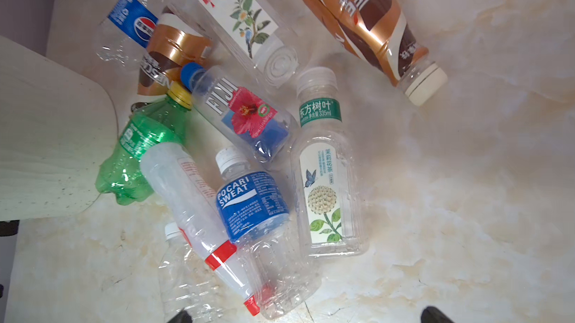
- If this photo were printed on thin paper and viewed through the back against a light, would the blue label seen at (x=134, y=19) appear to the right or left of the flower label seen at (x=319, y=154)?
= right
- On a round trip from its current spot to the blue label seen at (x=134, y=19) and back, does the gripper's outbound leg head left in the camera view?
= yes
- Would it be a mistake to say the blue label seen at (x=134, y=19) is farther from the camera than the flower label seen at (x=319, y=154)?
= no
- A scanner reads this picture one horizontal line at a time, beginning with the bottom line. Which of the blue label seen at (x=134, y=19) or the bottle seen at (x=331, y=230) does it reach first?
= the bottle
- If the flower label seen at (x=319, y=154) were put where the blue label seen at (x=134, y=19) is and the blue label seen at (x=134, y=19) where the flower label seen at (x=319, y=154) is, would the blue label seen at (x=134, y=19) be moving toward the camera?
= yes
